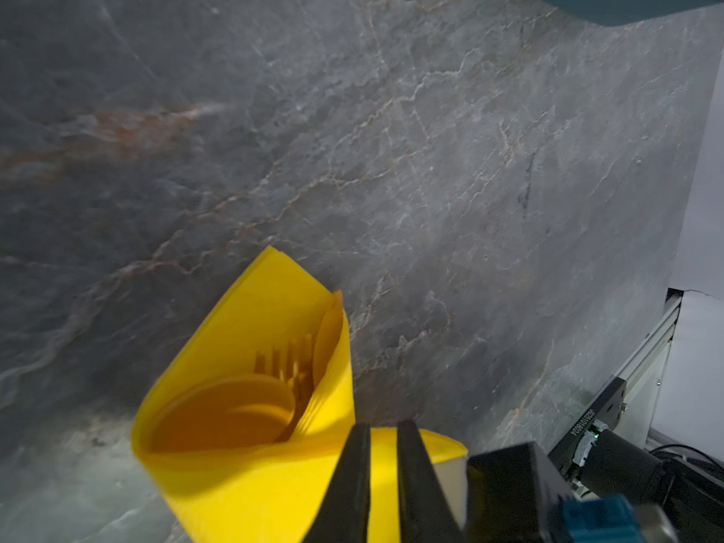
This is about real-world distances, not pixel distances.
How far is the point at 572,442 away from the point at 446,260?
286 millimetres

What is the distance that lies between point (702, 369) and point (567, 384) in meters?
0.41

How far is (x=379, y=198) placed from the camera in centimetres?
12.2

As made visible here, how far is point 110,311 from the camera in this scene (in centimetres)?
8.7

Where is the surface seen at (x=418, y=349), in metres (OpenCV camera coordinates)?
(0.029, 0.037, 0.156)

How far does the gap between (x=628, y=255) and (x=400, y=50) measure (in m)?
0.31

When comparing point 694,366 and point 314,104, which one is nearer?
point 314,104

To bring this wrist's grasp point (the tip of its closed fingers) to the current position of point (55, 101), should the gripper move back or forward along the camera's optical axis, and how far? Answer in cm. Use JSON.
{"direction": "back", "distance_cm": 2.2}

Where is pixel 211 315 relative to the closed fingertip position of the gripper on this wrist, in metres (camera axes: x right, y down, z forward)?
(-0.052, -0.037, 0.005)

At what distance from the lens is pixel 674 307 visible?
17.35 inches

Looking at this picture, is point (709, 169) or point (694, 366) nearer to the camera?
point (709, 169)

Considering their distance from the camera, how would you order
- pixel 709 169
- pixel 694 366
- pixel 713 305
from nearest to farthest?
pixel 709 169 < pixel 713 305 < pixel 694 366

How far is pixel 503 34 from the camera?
0.443ft

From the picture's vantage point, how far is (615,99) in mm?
202

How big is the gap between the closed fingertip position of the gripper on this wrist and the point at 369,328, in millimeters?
48

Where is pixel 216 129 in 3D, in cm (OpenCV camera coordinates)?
(-4.1, -3.8, 8.9)

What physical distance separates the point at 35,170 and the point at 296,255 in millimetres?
65

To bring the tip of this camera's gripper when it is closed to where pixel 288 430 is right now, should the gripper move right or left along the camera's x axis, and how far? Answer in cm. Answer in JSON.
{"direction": "left", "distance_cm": 3.0}

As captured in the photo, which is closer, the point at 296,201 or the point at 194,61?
the point at 194,61

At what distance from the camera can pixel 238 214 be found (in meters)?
0.10

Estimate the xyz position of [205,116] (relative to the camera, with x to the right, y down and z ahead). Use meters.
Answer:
(-0.043, -0.040, 0.087)

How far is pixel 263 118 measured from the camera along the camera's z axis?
94 mm

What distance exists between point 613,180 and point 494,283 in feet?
0.49

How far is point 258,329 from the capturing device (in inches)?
4.08

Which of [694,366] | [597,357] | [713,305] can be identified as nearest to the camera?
[597,357]

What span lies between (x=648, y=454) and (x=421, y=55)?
392 millimetres

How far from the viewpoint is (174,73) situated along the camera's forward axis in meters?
0.08
